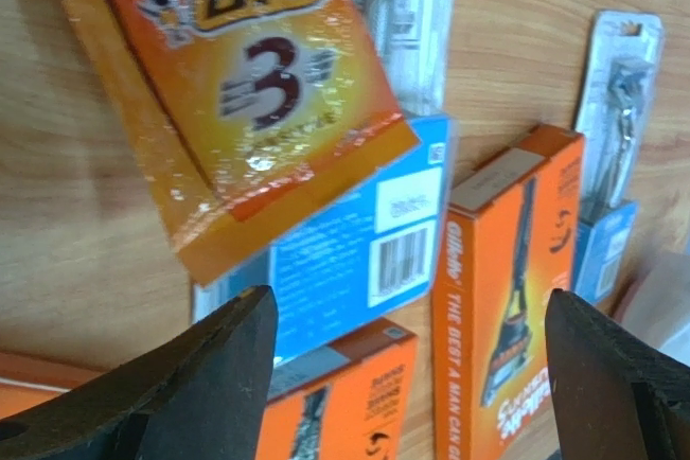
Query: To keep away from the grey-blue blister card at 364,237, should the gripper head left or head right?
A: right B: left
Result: A
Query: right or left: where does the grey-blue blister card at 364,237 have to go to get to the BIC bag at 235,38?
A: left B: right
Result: A
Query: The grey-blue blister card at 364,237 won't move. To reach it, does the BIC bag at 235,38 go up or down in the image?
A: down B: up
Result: A
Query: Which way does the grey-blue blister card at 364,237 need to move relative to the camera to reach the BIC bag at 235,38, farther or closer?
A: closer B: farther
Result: A
